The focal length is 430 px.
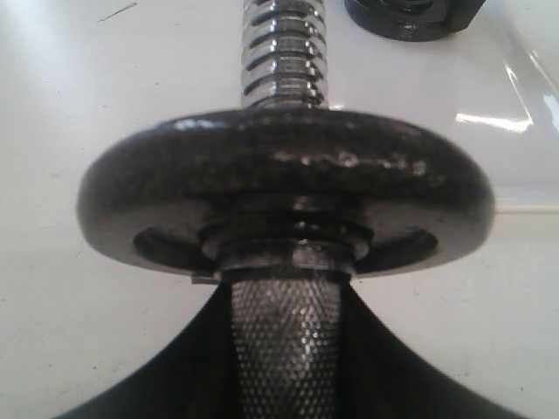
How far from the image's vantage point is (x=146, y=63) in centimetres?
29.6

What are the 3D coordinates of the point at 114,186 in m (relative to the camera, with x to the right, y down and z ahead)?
(-0.025, -0.001, 0.065)

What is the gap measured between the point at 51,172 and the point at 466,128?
0.231m

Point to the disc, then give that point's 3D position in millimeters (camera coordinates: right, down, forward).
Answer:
(288,167), at (1, -3, 55)

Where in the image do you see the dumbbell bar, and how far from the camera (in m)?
(284, 52), 0.091 m

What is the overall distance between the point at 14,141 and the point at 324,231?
0.238 metres

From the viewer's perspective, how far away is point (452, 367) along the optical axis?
0.165 metres

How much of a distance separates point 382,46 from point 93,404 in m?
0.290

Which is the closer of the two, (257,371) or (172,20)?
(257,371)

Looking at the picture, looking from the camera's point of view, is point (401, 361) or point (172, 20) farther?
point (172, 20)

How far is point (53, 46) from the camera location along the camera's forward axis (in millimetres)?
312

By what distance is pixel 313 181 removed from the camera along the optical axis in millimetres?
56

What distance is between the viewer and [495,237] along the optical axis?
20.2 centimetres

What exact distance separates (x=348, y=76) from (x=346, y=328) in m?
0.222

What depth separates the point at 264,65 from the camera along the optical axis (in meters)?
0.093

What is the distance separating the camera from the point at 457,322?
0.176 metres

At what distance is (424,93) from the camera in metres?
0.267

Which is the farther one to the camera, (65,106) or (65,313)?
(65,106)

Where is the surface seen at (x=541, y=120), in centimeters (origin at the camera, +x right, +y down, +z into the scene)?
(15.1, -4.0, 24.9)
